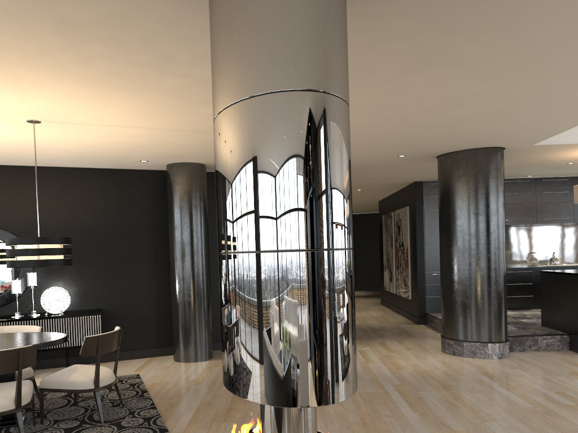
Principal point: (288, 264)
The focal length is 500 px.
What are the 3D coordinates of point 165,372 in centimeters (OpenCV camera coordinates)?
(-156, 137, 631)

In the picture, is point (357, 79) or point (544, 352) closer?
point (357, 79)

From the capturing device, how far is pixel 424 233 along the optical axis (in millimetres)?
9476

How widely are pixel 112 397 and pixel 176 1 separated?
159 inches

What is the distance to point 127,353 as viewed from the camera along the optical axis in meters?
7.13

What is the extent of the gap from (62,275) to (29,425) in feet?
9.31

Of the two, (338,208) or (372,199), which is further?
(372,199)

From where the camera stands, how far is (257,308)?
1.93m

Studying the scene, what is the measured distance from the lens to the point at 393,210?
11438mm

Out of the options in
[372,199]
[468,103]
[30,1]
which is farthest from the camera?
[372,199]

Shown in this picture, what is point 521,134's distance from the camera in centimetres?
570

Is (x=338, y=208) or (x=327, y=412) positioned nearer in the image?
(x=338, y=208)

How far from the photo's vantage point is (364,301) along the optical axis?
14082mm

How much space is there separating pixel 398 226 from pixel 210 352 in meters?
5.57

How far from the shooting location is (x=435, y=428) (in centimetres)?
407

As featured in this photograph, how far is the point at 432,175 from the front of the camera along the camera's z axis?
8776 mm

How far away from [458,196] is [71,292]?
5.40 meters

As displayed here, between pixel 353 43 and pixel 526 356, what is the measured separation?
5168 millimetres

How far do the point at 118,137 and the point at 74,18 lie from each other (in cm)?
273

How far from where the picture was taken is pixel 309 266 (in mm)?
1858

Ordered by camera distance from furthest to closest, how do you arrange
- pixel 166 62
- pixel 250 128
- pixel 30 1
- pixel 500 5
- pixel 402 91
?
pixel 402 91, pixel 166 62, pixel 500 5, pixel 30 1, pixel 250 128

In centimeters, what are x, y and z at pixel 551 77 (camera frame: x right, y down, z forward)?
(198, -141, 377)

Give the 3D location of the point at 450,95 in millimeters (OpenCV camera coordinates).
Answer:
(1340, -1403, 4142)
